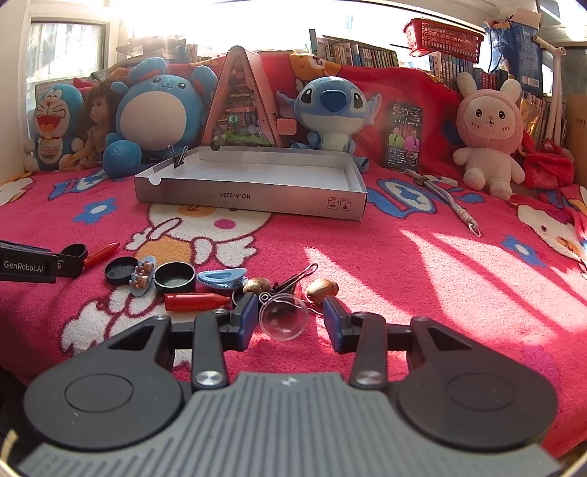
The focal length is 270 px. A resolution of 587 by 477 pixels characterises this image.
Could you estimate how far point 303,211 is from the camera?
31.5 cm

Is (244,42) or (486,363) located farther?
(244,42)

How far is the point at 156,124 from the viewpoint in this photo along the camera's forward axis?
47.0 centimetres

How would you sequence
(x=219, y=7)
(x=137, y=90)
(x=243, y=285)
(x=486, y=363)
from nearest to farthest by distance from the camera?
(x=486, y=363) < (x=243, y=285) < (x=137, y=90) < (x=219, y=7)

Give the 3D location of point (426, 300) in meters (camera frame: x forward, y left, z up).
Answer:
(0.194, -0.108, -0.053)

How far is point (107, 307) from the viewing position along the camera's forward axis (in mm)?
165

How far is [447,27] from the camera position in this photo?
1.504 feet

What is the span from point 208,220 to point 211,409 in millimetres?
266

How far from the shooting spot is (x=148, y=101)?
1.478 ft

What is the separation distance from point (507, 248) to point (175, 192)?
43.2cm

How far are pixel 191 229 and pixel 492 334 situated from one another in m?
0.295

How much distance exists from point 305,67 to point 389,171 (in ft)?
0.991

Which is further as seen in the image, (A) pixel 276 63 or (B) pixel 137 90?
(A) pixel 276 63

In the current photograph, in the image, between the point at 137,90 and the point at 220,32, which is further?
the point at 220,32

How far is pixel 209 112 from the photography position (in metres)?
0.502

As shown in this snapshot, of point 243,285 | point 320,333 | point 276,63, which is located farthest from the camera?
point 276,63

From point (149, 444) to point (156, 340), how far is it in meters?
0.040

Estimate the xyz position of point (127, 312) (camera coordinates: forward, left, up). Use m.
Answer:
(0.164, 0.115, -0.056)

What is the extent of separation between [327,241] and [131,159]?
388mm

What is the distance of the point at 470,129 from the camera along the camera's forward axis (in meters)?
0.467

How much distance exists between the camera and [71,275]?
0.594ft

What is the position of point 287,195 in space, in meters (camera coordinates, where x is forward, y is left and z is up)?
(0.308, 0.002, 0.043)

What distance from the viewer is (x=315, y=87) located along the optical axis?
46.5 cm
